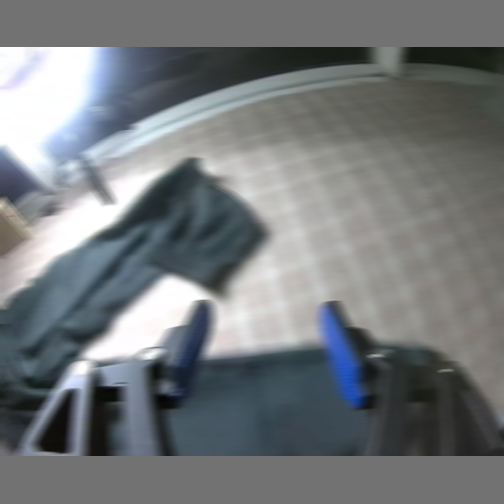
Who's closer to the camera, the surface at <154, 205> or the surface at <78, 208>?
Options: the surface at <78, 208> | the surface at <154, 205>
the surface at <154, 205>

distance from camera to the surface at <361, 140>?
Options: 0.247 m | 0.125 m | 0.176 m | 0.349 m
0.349 m

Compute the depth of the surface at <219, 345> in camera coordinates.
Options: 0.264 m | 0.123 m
0.264 m

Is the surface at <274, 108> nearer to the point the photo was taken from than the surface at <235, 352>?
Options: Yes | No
No

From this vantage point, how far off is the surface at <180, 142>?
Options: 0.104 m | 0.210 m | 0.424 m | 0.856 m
0.424 m

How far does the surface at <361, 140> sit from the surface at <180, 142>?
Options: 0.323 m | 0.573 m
0.323 m

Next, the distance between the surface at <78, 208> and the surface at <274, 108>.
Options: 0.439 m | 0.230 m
0.439 m

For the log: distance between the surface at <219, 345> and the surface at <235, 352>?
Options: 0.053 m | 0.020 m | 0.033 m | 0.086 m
0.020 m

